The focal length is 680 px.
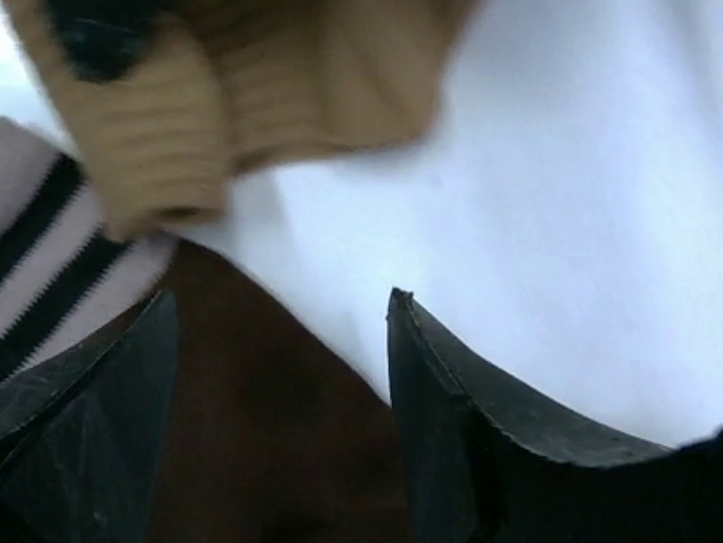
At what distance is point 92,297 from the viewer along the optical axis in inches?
7.18

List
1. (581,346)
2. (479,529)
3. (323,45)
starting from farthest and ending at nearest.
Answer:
(581,346)
(323,45)
(479,529)

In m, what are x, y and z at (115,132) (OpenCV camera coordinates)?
(-0.059, -0.033, 0.157)

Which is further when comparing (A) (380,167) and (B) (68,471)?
(A) (380,167)

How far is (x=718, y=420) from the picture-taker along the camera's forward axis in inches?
9.06

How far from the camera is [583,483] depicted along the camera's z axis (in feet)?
0.15

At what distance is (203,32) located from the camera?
174mm

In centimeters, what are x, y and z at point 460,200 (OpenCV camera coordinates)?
(2.9, -2.1, 20.3)

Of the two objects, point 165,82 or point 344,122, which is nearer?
point 165,82

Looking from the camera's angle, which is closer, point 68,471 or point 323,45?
point 68,471

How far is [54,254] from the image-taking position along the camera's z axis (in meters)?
0.18

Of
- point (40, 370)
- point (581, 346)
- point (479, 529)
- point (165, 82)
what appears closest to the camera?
point (479, 529)

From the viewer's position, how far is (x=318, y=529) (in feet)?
0.69

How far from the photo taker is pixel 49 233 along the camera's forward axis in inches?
7.04

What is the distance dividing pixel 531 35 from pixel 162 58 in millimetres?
106

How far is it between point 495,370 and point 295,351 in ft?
0.33

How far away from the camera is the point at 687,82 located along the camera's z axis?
20.7 centimetres

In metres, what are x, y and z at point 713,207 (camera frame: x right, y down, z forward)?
(0.107, -0.020, 0.216)

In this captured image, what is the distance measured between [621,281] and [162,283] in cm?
13.8

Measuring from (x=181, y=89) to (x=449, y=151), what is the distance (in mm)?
81

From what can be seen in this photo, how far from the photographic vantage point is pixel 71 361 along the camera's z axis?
101 millimetres

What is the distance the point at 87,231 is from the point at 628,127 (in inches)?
6.28

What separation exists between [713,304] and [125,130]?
0.601 ft
